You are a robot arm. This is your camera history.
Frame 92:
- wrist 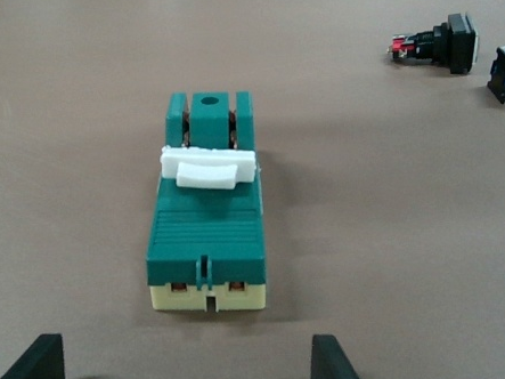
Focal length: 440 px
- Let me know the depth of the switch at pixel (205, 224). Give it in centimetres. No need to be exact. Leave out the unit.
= 17
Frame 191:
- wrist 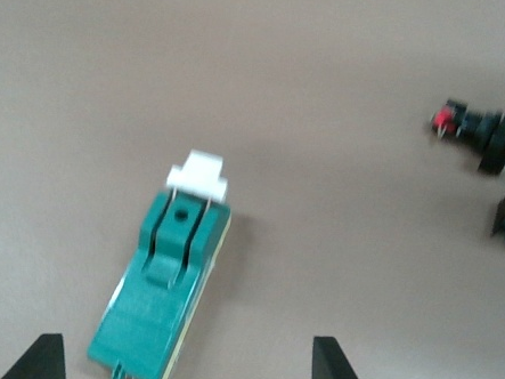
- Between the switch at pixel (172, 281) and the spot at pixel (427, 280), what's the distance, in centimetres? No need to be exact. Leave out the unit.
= 17
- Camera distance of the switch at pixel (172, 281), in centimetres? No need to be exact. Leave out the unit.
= 25
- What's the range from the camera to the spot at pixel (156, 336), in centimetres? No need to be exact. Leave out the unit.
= 24
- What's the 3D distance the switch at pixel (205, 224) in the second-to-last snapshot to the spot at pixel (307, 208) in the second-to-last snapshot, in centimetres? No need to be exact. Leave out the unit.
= 7
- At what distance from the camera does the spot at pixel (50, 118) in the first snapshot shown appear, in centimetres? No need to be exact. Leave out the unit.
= 30
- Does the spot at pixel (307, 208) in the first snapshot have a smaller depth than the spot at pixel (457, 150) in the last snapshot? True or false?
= True.
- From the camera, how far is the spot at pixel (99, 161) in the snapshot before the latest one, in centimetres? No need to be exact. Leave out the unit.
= 26
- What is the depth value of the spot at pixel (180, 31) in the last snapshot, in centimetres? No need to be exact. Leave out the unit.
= 42
